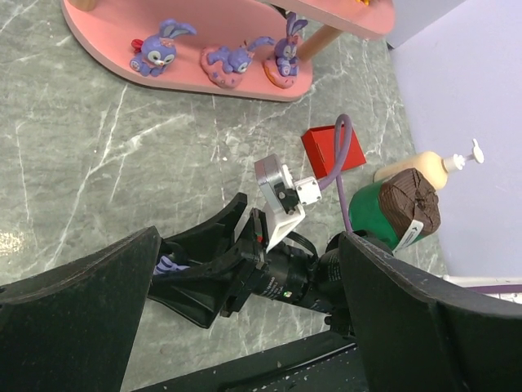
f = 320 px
How far apart are the jaw tips and the red box at pixel (318, 139)?
[a] 875 millimetres
[b] 425 millimetres
[c] 207 millimetres
Answer: b
Give the horizontal offset in the image from the fingertips to the toy at pixel (157, 52).
[a] left: 107 millimetres
[b] right: 107 millimetres
Answer: a
what's the side-to-side gap from the fingers to the small white tag at pixel (416, 228)
[a] left: 245 millimetres
[b] right: 245 millimetres
Answer: b
